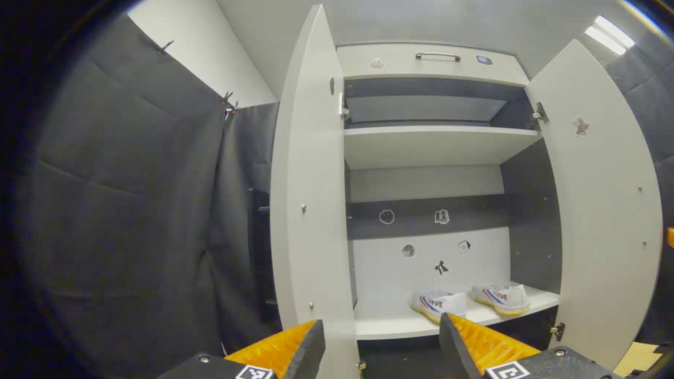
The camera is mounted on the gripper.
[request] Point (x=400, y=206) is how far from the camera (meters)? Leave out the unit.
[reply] 0.734
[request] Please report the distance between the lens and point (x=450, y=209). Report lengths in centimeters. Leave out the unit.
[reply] 69.5
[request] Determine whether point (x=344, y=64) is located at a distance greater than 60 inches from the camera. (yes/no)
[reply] No
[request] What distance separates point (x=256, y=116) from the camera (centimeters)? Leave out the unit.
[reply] 143.9
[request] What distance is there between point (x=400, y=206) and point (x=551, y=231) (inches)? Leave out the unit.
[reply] 18.6
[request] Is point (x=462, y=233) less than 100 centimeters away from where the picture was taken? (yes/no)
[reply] Yes
